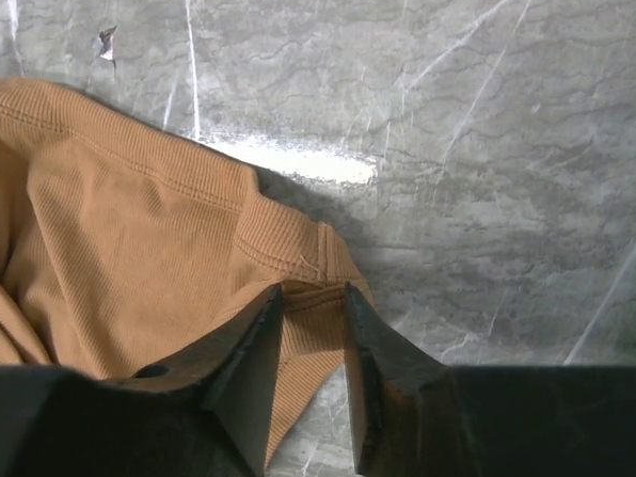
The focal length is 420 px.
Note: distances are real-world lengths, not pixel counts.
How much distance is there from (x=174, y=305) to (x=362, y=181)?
108 millimetres

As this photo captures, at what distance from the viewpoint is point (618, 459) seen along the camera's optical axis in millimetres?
29

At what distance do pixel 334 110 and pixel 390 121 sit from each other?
2.3 centimetres

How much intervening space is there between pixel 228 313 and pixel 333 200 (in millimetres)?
65

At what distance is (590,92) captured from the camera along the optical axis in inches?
5.72

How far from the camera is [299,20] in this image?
0.171 metres

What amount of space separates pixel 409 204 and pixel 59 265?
0.578 ft

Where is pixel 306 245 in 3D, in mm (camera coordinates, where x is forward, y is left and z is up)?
(157, 4, -3)

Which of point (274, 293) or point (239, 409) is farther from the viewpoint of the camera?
point (274, 293)

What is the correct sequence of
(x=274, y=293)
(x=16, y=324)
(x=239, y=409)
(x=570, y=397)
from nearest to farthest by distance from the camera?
(x=570, y=397)
(x=239, y=409)
(x=274, y=293)
(x=16, y=324)

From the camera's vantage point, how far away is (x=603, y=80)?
14.4cm

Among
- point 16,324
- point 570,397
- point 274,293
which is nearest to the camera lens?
point 570,397

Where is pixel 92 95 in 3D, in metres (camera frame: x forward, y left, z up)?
(0.206, 0.111, 0.070)

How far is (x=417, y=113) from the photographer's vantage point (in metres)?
0.164

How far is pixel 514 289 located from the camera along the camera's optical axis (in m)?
0.163

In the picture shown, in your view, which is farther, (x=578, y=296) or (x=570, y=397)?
(x=578, y=296)

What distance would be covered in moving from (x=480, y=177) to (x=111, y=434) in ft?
0.498

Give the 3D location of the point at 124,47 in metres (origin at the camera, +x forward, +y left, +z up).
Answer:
(0.197, 0.091, 0.089)

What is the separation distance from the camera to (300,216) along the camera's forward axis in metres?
0.160

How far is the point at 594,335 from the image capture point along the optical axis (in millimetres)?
157

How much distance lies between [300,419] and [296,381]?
0.084ft

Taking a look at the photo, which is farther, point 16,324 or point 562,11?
point 16,324

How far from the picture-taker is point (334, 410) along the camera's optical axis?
0.195 metres
